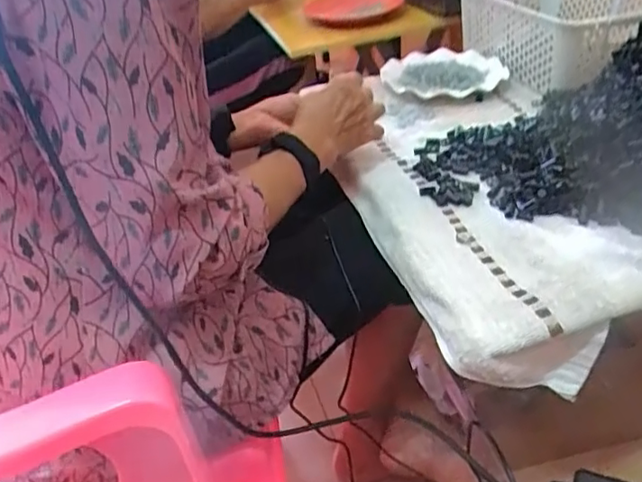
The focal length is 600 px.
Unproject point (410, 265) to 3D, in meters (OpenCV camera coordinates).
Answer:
(0.085, 0.024, 0.568)

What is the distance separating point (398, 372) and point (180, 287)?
443 mm

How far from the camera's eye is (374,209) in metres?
0.657

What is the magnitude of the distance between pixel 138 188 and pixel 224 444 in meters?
0.292

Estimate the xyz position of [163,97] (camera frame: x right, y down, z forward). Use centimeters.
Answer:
(-11.1, -10.1, 42.3)

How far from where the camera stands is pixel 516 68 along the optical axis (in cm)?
87.3

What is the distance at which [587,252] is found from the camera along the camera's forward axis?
53.5 centimetres

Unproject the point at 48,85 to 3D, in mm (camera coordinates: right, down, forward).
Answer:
(-188, -107, 411)

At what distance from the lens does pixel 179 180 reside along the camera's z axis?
442 mm

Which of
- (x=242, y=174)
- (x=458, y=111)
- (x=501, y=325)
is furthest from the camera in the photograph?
(x=458, y=111)

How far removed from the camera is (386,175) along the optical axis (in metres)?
0.693

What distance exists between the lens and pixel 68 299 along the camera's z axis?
19.12 inches

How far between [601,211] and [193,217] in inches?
15.76

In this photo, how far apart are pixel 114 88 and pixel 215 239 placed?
0.442 ft

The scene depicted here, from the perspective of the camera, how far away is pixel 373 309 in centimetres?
74.1

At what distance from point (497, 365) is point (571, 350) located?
0.067 m

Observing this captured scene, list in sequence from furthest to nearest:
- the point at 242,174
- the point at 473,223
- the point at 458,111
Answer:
the point at 458,111
the point at 473,223
the point at 242,174

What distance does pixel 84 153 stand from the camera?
418 millimetres

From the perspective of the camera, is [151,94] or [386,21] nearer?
[151,94]

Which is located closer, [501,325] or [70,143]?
[70,143]

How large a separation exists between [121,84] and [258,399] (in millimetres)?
331

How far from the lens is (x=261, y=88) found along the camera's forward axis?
45.74 inches
